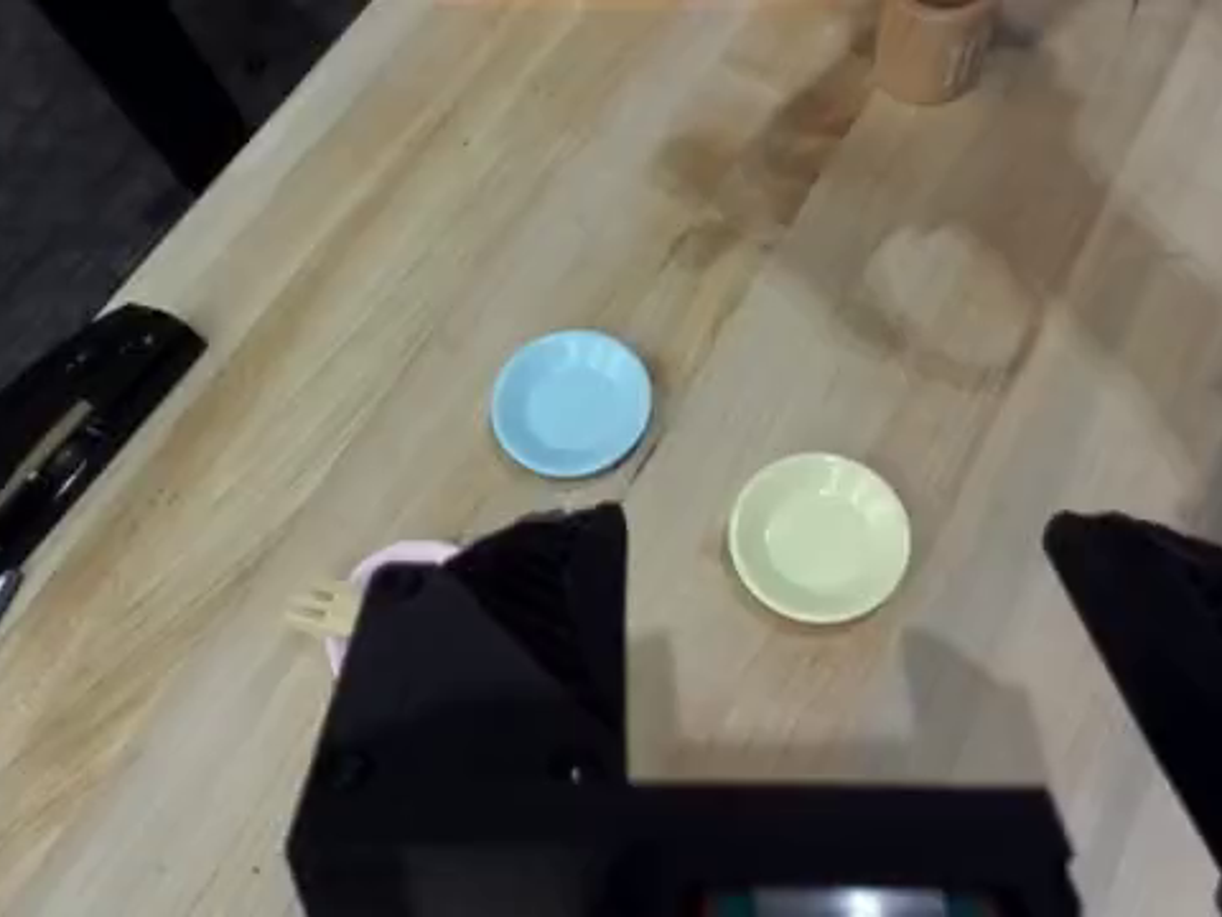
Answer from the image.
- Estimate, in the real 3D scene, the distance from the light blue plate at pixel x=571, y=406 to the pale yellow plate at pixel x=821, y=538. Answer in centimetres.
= 13.7
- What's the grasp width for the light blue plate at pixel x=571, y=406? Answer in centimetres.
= 7.8
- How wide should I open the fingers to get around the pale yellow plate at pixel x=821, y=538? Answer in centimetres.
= 7.9
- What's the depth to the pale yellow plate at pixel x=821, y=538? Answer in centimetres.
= 41.9
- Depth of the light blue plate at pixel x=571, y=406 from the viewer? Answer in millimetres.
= 459
